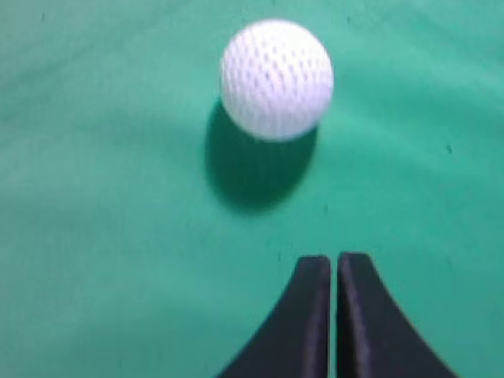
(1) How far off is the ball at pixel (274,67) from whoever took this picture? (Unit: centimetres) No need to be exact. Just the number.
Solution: 19
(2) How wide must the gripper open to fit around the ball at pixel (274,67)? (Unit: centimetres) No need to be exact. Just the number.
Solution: 4
